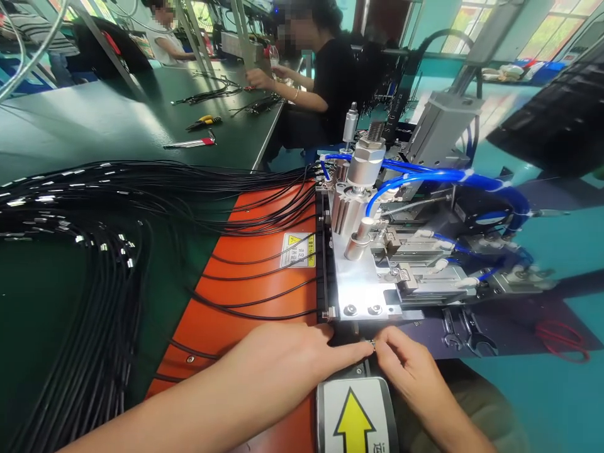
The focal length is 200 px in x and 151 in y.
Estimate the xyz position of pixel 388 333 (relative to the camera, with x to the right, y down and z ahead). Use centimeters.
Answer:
(9.3, 15.4, 20.4)

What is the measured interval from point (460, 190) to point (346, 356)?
0.893ft

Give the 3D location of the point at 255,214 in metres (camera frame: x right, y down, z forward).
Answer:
(-0.081, -0.028, 0.374)

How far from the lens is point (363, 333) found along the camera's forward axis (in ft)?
0.676

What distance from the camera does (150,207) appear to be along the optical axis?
0.395m

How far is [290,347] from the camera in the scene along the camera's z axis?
0.156 metres

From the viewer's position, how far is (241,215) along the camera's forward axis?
37.5cm

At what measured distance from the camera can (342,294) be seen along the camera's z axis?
0.573 feet

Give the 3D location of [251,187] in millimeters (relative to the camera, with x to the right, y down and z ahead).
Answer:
(-104, -109, 442)

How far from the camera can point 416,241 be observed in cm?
27.9

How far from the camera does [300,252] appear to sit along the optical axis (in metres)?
0.306

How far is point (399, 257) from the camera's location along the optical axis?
0.939 feet

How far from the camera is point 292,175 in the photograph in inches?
18.26

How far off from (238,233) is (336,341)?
23.4cm

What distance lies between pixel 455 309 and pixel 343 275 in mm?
317
